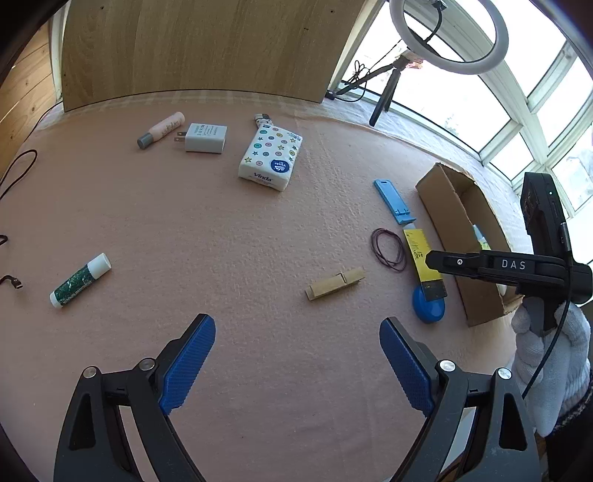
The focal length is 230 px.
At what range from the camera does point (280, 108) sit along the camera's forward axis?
339mm

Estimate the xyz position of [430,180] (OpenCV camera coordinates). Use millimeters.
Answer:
(216, -119, 314)

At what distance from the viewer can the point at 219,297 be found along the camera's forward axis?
0.172m

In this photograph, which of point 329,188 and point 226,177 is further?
point 329,188

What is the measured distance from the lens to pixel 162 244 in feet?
0.572

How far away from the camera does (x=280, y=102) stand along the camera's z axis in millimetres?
352

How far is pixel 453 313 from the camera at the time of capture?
0.251 meters

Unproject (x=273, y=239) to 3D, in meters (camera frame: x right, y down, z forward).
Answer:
(-0.023, -0.013, 0.213)

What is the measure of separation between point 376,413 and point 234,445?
0.127 metres

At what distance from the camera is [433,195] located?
31.2 cm

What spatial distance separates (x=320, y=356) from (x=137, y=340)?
0.488 feet

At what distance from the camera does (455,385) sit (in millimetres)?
53

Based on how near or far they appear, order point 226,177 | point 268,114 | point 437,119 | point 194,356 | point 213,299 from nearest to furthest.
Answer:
point 194,356 < point 213,299 < point 226,177 < point 268,114 < point 437,119

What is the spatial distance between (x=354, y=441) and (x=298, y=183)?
27.5 centimetres

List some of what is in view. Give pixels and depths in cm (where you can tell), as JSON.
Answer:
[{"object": "wooden clothespin", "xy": [335, 284], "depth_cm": 19.9}, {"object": "glue stick", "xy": [80, 280]}, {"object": "tissue pack", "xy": [271, 157], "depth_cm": 22.4}]

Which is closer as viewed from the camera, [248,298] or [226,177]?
[248,298]

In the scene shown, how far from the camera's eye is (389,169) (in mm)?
349

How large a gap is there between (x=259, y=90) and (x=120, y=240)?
35.9cm
